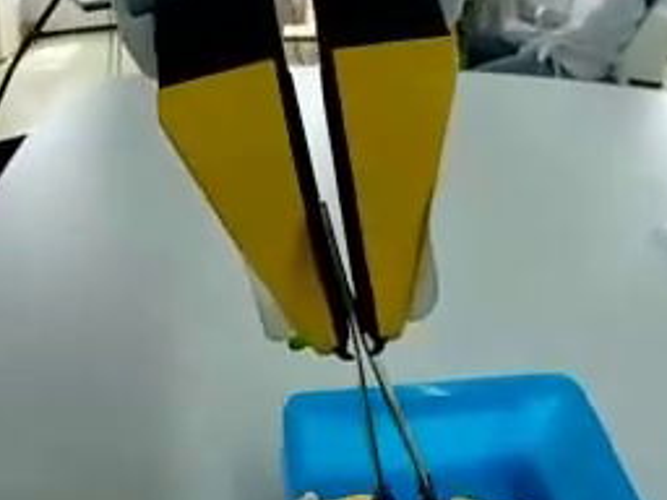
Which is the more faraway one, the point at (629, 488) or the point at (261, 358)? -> the point at (261, 358)
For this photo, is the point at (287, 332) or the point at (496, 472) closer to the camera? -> the point at (287, 332)
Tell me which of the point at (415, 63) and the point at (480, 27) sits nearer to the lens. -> the point at (415, 63)
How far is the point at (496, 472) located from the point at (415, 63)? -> approx. 20.2 cm
